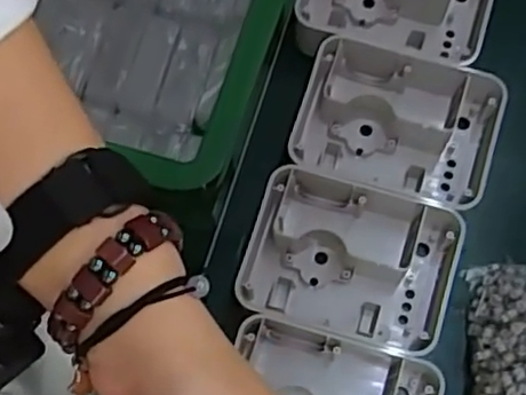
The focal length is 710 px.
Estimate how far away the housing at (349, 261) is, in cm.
46.1
